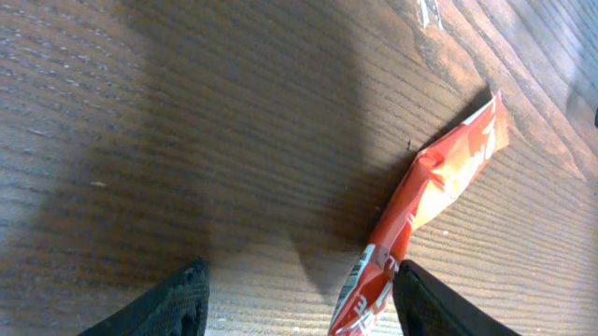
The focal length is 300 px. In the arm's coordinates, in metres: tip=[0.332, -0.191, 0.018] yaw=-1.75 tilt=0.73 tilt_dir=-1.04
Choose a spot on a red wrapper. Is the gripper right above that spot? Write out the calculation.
Red wrapper: at (447, 166)
Spot straight below the gripper: (261, 255)
Gap right in the image ≈ 0.088 m
Gap up in the image ≈ 0.034 m
Image right, in the arm's axes = (cos(yaw), sin(yaw)) = (cos(-1.75), sin(-1.75)) = (-0.178, -0.984)
Image up, in the arm's axes = (-sin(yaw), cos(yaw)) = (0.984, -0.178)
Move = gap right × image right + gap up × image up = 0.088 × (-0.178, -0.984) + 0.034 × (0.984, -0.178) = (0.018, -0.093) m
Goal = tip + move = (0.332, -0.191) + (0.018, -0.093) = (0.350, -0.284) m
Length of the move = √(0.018² + (-0.093)²) = 0.095 m
Lined up (within 0.02 m)? 0.095 ≥ 0.02, so no
